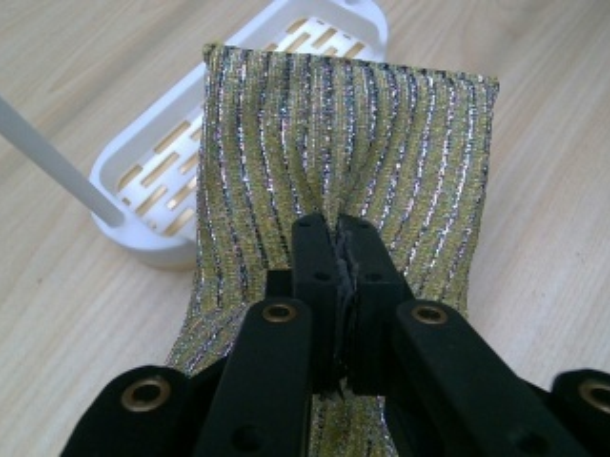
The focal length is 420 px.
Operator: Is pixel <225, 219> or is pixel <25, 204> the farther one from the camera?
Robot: pixel <25, 204>
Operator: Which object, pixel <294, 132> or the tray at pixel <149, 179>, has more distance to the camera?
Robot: the tray at pixel <149, 179>
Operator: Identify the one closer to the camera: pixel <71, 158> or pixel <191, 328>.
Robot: pixel <191, 328>
